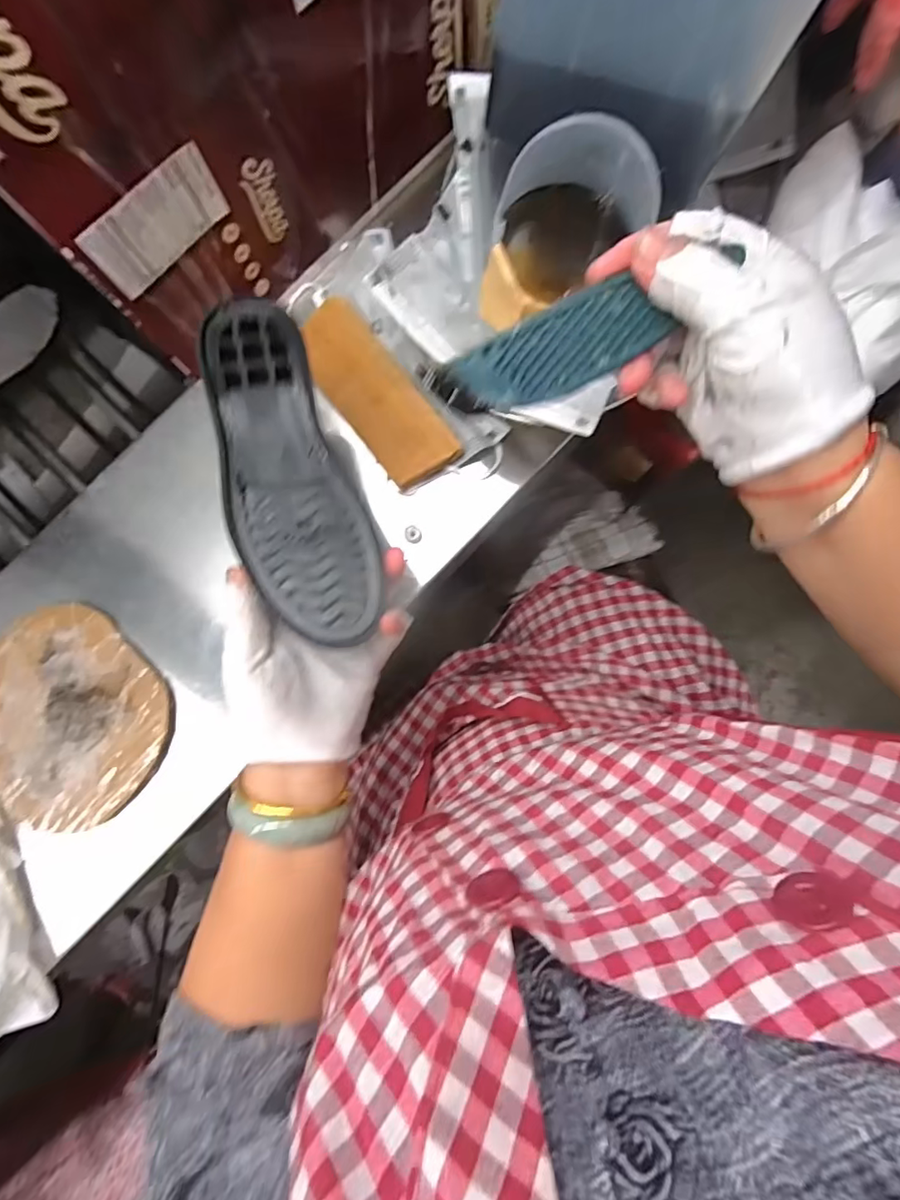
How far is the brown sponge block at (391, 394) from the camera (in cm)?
38.7
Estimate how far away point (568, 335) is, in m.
0.223
